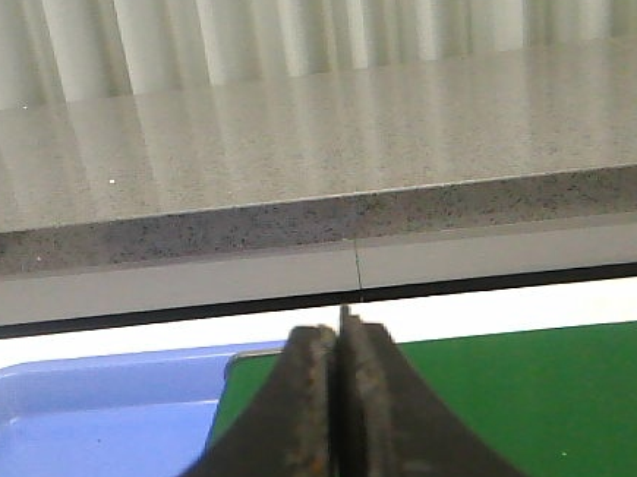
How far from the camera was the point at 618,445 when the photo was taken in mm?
304

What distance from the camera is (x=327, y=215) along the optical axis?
1.851ft

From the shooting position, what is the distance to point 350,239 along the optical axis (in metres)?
0.573

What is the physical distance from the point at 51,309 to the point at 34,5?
649mm

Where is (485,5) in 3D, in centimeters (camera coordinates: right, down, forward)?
(24.2, -33.9, 102.6)

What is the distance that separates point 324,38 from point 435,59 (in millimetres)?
173

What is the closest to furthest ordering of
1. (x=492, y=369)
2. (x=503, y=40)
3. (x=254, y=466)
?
(x=254, y=466), (x=492, y=369), (x=503, y=40)

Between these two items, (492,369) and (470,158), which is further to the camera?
(470,158)

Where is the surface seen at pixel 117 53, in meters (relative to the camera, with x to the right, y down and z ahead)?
(-0.307, -0.284, 1.097)

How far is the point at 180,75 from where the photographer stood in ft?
3.631

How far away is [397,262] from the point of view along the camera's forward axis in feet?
1.914

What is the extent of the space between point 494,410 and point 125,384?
0.262m

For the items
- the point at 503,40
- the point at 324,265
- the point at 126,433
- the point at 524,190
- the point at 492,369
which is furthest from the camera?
the point at 503,40

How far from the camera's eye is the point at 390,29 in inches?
42.04

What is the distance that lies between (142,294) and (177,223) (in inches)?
3.03

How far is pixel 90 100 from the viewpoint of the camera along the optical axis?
1.118 m

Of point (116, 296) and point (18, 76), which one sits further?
point (18, 76)

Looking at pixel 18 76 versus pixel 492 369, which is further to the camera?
pixel 18 76

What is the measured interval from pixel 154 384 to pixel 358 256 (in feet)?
0.619

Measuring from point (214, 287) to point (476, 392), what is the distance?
302mm

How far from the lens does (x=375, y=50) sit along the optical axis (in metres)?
1.071

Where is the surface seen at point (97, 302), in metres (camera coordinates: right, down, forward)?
(-0.186, 0.053, 0.613)

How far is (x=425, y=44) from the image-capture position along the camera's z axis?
1.050 m
